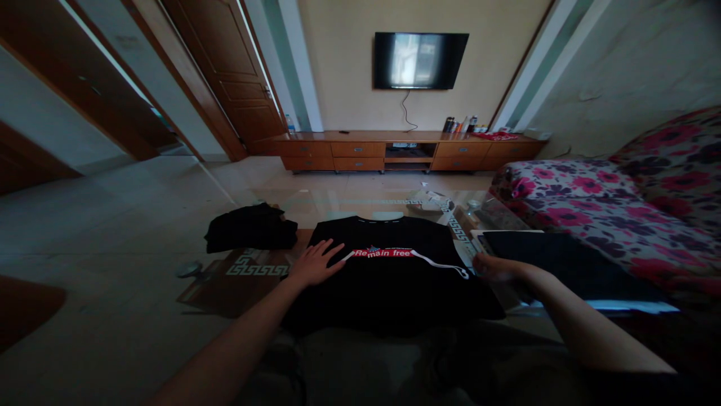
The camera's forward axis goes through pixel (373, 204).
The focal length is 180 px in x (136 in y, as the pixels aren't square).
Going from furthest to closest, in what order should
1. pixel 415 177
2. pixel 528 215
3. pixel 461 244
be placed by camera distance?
pixel 415 177 > pixel 528 215 > pixel 461 244

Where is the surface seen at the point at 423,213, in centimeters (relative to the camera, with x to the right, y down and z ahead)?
(28.5, 7.2, 100.2)

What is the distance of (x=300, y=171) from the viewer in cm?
171.0

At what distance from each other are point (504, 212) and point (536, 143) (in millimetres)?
1075

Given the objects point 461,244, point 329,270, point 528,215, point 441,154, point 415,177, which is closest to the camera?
point 329,270

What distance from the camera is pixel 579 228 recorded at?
2.100 ft

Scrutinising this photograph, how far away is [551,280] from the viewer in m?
0.296

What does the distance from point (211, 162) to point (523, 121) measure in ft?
10.303

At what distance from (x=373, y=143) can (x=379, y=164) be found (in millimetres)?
253

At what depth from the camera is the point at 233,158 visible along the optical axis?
1815 mm

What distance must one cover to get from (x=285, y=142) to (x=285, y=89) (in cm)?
51.4

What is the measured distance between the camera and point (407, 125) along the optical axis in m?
1.633

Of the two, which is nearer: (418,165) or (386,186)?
(386,186)

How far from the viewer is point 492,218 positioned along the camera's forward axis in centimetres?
102.9

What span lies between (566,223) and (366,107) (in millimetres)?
1703

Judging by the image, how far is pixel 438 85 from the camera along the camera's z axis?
17.411 ft

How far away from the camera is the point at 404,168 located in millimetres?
1696

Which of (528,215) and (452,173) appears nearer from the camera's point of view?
(528,215)

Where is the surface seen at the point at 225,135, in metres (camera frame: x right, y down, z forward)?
(-1.426, -0.872, 1.679)

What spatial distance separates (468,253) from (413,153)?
1469 millimetres

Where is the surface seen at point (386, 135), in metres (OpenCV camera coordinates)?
(0.125, -0.892, 1.728)

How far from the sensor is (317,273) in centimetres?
41.5

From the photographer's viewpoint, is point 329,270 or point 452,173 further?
point 452,173
